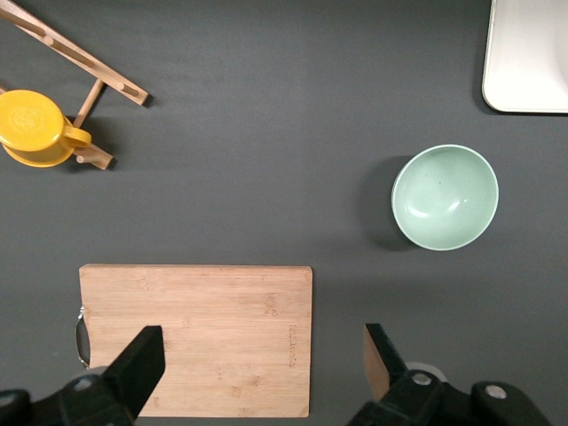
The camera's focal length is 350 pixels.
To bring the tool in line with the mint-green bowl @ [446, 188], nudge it right.
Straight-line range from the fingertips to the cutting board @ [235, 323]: 352 millimeters.
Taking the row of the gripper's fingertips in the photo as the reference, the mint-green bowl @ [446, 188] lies above it.
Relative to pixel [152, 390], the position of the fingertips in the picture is higher.
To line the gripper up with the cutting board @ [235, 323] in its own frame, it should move 64 millimeters to the left and 121 millimeters down.
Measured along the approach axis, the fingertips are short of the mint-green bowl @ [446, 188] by 313 millimeters.
